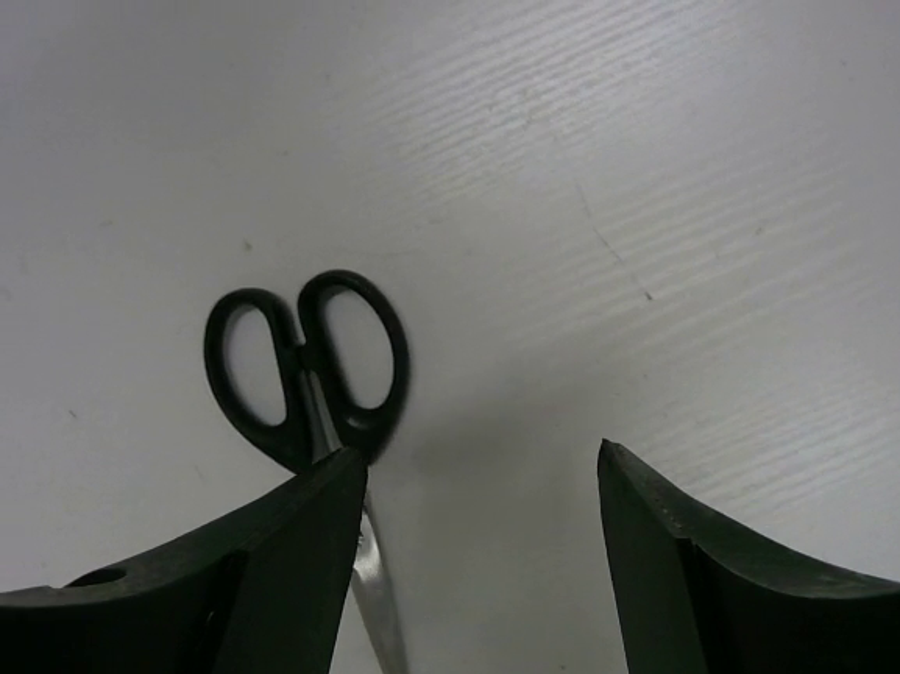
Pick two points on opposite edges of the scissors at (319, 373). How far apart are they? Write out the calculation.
Actual size ~ 6.5 cm
Edges: (214, 395), (410, 355)
Apparent size = sqrt((410 - 214)**2 + (395 - 355)**2) = 200 px
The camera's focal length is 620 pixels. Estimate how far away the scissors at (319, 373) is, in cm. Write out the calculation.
Distance = focal length * actual size / apparent size = 620 * 6.5 / 200 = 20.1 cm
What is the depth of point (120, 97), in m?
0.19
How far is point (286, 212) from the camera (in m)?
0.19
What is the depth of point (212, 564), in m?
0.08
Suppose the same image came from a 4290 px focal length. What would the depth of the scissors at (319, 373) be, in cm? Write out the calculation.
Distance = focal length * actual size / apparent size = 4290 * 6.5 / 200 = 139.4 cm
